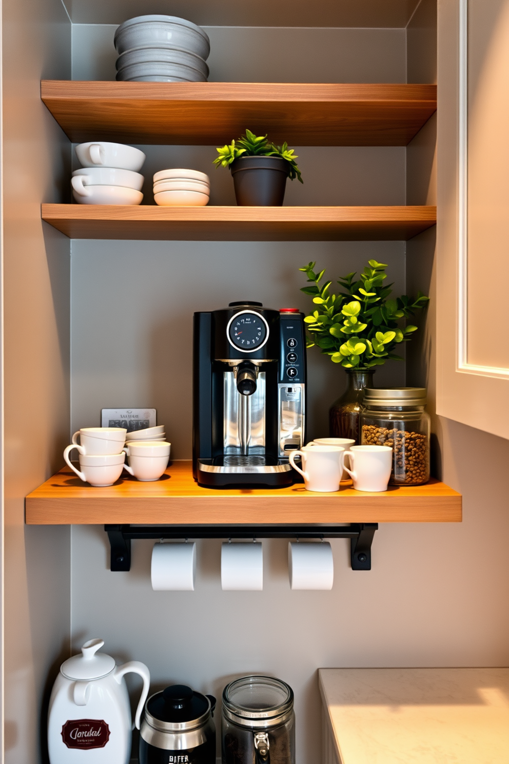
**Question:** The glass jar with lid at pixel (399,431) is less than 60 centimetres from camera, true? Write 1 for yes and 0 for no.
**Answer:** 0

**Question:** What depth does the camera see the stacked white cup at pixel (108,173) at? Give it in centimeters. Round it. Say it as you would aloud.
**Answer:** one hundred fifty-one centimetres

**Question:** Tell me how far it is between the white mug at pixel (110,155) and the stacked white cup at pixel (108,173). Give it in centimeters. Round it. Say it as you would aloud.
**Answer:** three centimetres

